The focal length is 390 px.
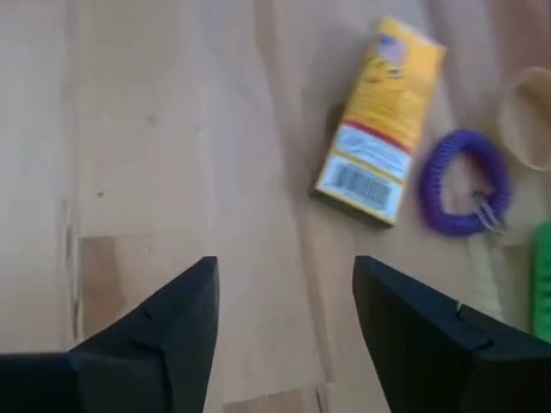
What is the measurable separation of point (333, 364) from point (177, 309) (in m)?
0.10

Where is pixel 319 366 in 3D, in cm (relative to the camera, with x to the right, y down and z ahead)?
(1.7, 6.1, 14.9)

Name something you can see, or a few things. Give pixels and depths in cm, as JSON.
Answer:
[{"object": "yellow block", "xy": [381, 120], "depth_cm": 16.8}]

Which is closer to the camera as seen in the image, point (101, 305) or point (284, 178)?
point (101, 305)

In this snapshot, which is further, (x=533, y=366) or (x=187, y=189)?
(x=187, y=189)

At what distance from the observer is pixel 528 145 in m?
0.21

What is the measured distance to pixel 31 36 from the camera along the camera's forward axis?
143mm

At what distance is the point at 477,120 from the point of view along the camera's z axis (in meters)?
0.21

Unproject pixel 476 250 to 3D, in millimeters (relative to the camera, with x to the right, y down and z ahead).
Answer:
(93, 21, 185)

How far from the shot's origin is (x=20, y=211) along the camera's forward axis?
12.8cm

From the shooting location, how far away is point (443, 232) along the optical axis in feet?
0.59

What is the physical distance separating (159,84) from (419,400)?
139 mm

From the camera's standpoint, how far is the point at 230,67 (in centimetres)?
16.7

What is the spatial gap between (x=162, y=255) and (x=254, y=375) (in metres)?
0.06

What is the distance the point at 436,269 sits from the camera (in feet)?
0.58

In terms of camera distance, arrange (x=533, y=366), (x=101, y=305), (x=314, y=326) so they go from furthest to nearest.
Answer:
(x=314, y=326), (x=101, y=305), (x=533, y=366)

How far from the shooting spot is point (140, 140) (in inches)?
5.79

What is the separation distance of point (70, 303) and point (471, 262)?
169mm
